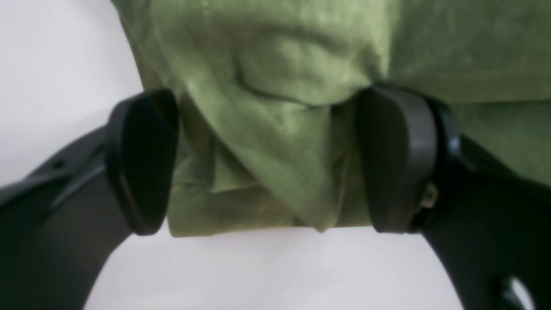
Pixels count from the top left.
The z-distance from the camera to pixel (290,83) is 9.5 centimetres.
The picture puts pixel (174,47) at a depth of 9.4 centimetres.
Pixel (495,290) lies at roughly 7.0 centimetres from the camera.
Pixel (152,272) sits 16.6 centimetres from the camera.
